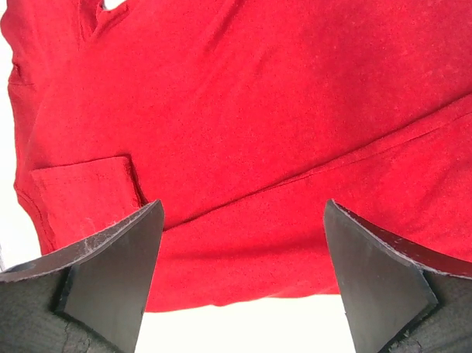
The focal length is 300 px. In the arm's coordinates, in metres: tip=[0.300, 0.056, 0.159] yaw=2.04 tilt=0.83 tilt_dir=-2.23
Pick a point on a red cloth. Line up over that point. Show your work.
Red cloth: at (242, 103)
Going straight down, the gripper lands at: (309, 172)
Offset right in the image ≈ -0.065 m
Offset up in the image ≈ 0.063 m
Image right, in the arm's axes = (cos(yaw), sin(yaw)) = (cos(2.04), sin(2.04)) = (-0.452, 0.892)
Image up, in the arm's axes = (-sin(yaw), cos(yaw)) = (-0.892, -0.452)
Move = offset right × image right + offset up × image up = -0.065 × (-0.452, 0.892) + 0.063 × (-0.892, -0.452) = (-0.027, -0.086) m
Goal = tip + move = (0.300, 0.056) + (-0.027, -0.086) = (0.273, -0.030) m
Distance to move = √((-0.027)² + (-0.086)²) = 0.090 m
Lined up before moving (within 0.02 m)? 0.090 ≥ 0.02, so no
